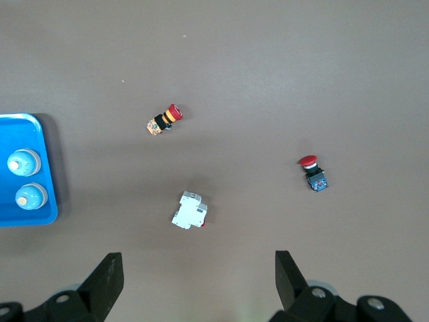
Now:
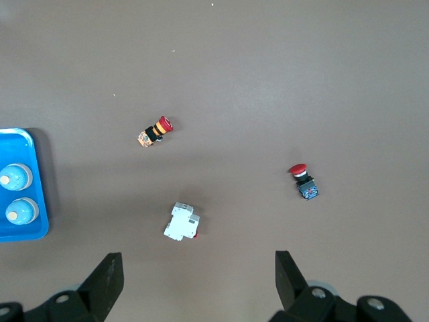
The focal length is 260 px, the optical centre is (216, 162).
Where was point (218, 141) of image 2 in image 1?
[228, 131]
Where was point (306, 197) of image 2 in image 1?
[315, 189]
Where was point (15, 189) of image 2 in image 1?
[24, 175]
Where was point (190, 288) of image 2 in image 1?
[197, 275]
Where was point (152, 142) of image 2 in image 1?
[161, 130]
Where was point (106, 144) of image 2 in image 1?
[114, 131]
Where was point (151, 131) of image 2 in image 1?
[160, 119]
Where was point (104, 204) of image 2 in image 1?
[112, 191]
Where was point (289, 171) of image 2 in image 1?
[299, 162]
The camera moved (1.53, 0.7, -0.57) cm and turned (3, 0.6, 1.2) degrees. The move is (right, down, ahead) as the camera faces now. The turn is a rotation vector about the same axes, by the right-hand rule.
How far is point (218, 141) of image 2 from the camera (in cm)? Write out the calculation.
Match in image 1: (228, 131)
Lens distortion: small
With the camera's turn undone = (228, 131) rotated by (-3, -0.6, -1.2) degrees = (225, 145)
Disparity in x = 225 − 218 = 7 px, too small to triangulate
Estimated depth ≈ 59.9 cm
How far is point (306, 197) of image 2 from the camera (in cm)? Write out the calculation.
Match in image 1: (315, 189)
Lens distortion: small
With the camera's turn undone = (315, 189) rotated by (-3, -0.6, -1.2) degrees = (313, 201)
Disparity in x = 313 − 306 = 7 px, too small to triangulate
Estimated depth ≈ 58.7 cm
